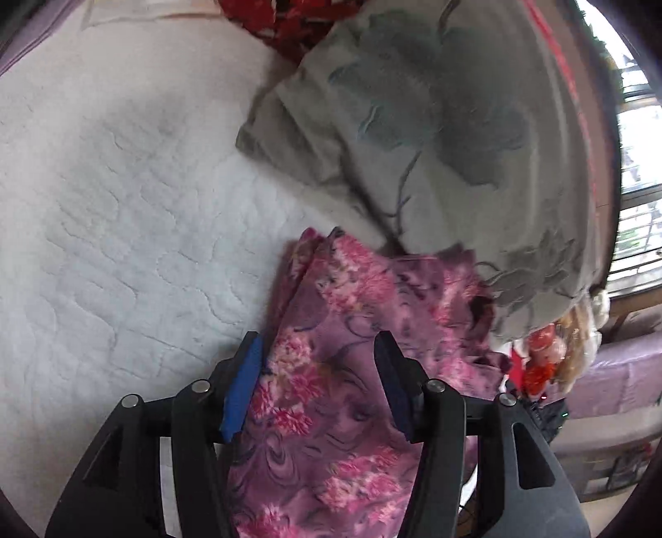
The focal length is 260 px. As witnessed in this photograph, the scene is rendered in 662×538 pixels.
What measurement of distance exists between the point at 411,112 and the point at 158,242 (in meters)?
0.171

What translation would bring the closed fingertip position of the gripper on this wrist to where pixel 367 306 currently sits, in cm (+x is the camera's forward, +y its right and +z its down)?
(1.1, 2.6, -1.5)

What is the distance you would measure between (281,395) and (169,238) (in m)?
0.093

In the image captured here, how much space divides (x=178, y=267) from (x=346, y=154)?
0.405 feet

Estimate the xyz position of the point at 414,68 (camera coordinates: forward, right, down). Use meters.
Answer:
(0.120, 0.061, -0.134)

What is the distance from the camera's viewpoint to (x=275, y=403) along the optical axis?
10.7 centimetres

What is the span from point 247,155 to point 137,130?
0.074 meters

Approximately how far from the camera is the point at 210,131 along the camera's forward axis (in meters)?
0.132

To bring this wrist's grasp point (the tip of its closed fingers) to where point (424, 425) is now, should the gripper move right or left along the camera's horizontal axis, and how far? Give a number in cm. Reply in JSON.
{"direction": "right", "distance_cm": 3.2}

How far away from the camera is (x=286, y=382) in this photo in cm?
11.2

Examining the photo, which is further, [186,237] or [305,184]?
[305,184]

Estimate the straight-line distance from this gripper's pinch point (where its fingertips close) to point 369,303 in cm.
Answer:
3.4

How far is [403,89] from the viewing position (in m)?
0.130

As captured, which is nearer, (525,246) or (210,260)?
(210,260)

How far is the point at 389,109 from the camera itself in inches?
5.43

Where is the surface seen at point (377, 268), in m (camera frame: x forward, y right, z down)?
(0.151, 0.033, -0.002)

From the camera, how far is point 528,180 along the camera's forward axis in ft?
0.574

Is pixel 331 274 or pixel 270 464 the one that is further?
pixel 331 274

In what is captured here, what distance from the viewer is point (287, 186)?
163 mm

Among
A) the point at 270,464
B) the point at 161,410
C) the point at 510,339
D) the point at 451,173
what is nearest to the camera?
the point at 161,410

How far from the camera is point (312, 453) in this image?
0.340ft

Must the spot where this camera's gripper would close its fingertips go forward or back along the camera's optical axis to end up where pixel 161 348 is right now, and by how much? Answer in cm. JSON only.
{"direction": "back", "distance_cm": 3.5}

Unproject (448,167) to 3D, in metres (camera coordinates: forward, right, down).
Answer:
(0.168, 0.097, -0.080)

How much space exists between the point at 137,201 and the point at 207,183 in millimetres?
41

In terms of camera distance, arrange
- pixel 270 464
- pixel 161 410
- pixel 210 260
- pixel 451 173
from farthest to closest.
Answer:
pixel 451 173 > pixel 210 260 > pixel 270 464 > pixel 161 410

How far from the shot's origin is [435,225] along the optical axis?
206 mm

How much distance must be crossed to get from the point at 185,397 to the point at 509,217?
0.942ft
